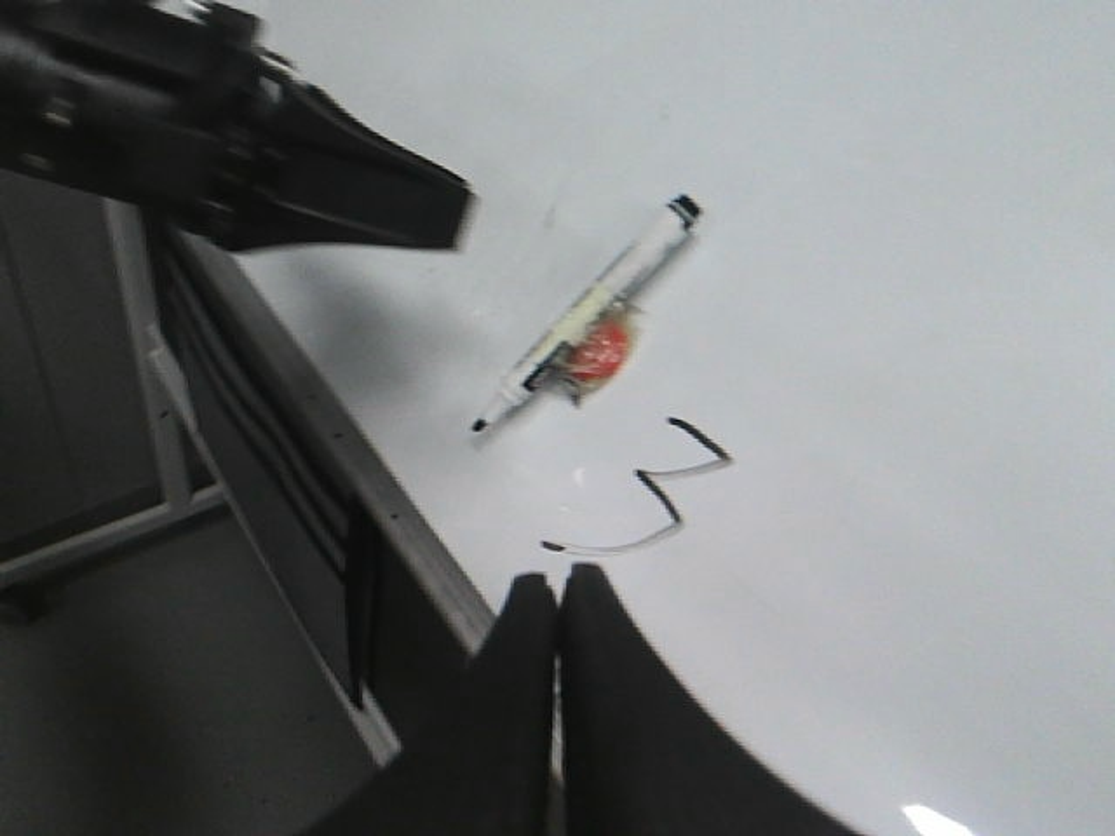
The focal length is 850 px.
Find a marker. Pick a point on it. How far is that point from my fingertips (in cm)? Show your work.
Where the fingertips would meet: pixel (569, 631), depth ≈ 11.7 cm
Marker: pixel (668, 234), depth ≈ 37.3 cm
Forward = object depth − fingertip depth = 37.3 − 11.7 = 25.6 cm
Right of the fingertips ≈ 4.5 cm
Down from the fingertips ≈ -10.4 cm
Straight-line distance = √(forward² + right² + down²) = √(25.6² + 4.5² + (-10.4)²) = 28.0 cm
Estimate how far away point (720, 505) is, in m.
0.34
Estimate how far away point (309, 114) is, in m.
0.25
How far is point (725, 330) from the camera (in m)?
0.36
